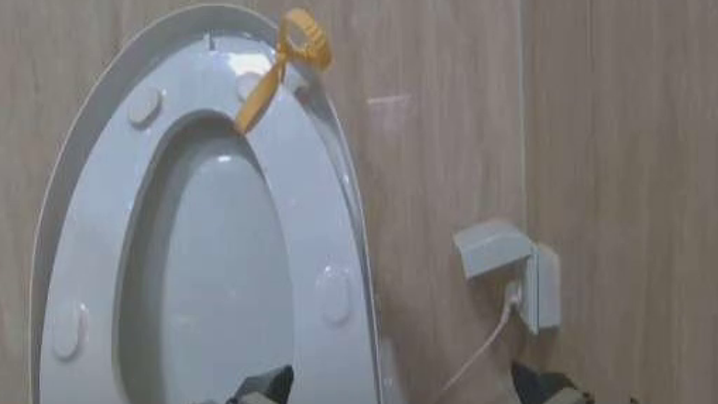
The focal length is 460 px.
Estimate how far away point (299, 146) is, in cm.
51.9
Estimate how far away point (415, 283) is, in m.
0.840
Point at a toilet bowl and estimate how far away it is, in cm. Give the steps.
Position in the image: (202, 263)
Opposite edges: (31, 302), (368, 271)
Size in the image = √((368 - 31)² + (302 - 271)²) = 338 px
True size ≈ 37.2 cm
Depth = focal length · true size / size in the image = 460 · 37.2 / 338 = 50.6 cm
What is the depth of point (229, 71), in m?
0.529
